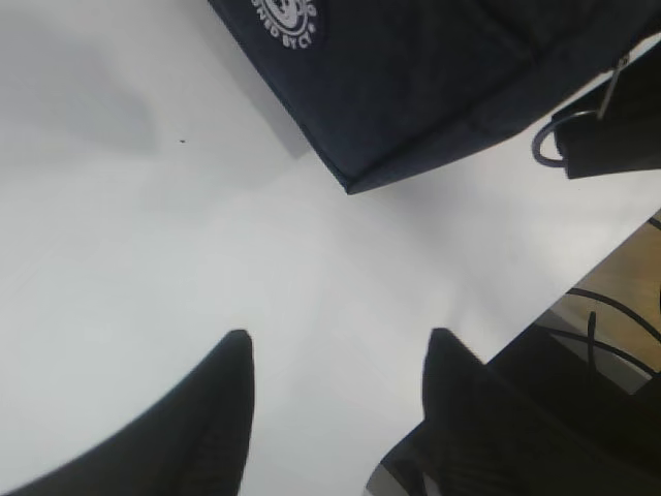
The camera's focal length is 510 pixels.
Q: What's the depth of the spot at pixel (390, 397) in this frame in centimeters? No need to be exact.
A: 27
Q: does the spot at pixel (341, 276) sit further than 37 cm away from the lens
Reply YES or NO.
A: NO
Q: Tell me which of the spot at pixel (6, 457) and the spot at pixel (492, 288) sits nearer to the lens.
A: spot at pixel (6, 457)
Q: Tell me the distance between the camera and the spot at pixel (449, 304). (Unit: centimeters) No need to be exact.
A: 27
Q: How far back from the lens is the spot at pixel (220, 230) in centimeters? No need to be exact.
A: 24
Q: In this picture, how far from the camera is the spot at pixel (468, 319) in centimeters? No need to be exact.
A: 27
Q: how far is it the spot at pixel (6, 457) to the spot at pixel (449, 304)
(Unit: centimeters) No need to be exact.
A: 22
